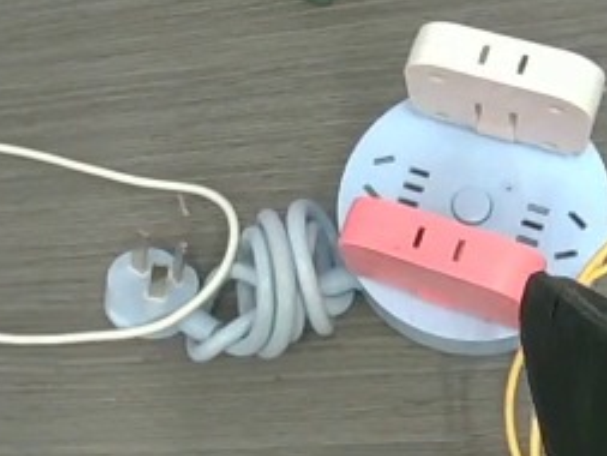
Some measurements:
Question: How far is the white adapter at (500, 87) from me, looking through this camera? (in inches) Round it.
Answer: about 12 inches

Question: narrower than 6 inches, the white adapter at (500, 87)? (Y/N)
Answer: Y

